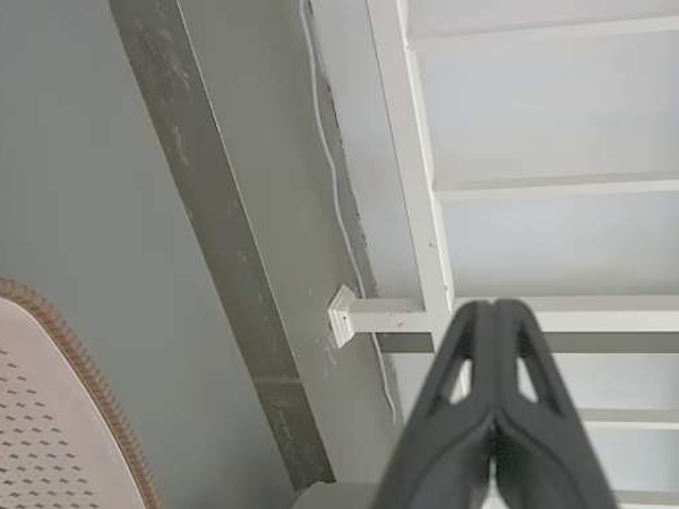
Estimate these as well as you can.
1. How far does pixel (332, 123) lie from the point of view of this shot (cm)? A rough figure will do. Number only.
103
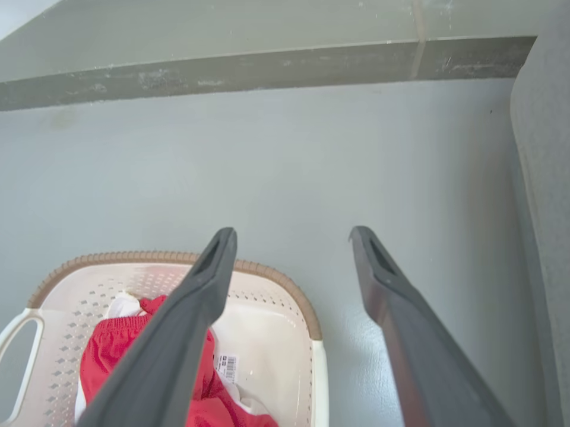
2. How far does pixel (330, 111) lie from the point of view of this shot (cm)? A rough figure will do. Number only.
46
